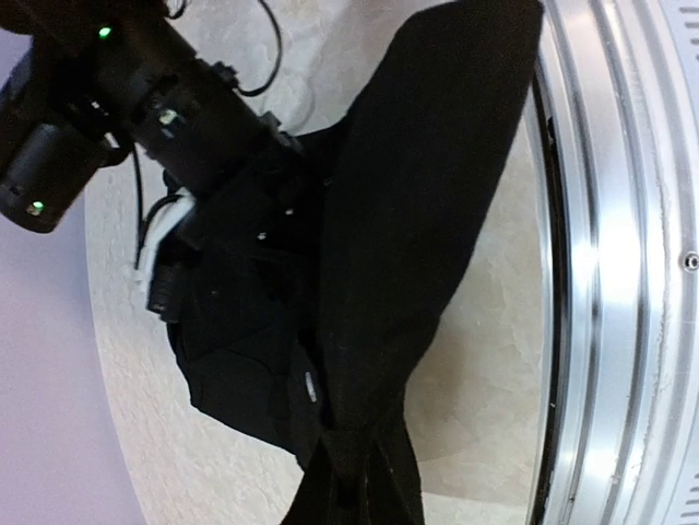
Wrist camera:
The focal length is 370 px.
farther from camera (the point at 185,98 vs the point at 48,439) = The point at 48,439
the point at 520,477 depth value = 20.1 cm
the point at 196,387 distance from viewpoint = 37.4 cm
